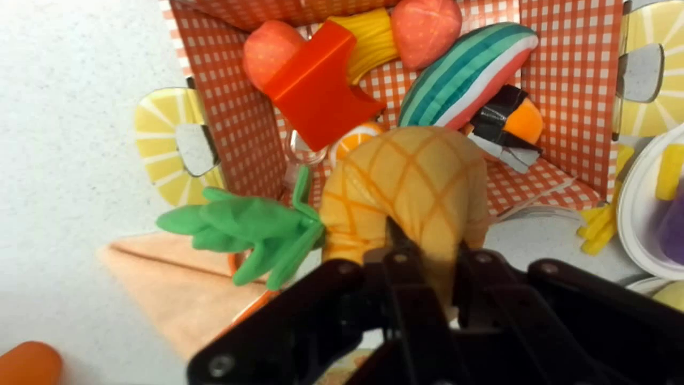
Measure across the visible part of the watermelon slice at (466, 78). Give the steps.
Real size ≈ 4.2 cm
Opposite edges: (443, 55), (488, 100)
Size in pixels = √((488 − 443)² + (100 − 55)²) = 64 px
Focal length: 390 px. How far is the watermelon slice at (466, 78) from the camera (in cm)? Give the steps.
Distance from the camera = focal length × real size ÷ size in pixels = 390 × 4.2 ÷ 64 = 25.6 cm
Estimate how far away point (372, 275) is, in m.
0.127
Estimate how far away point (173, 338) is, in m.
0.410
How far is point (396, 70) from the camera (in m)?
0.308
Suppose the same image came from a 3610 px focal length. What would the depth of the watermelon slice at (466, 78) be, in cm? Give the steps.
Distance from the camera = focal length × real size ÷ size in pixels = 3610 × 4.2 ÷ 64 = 236.9 cm
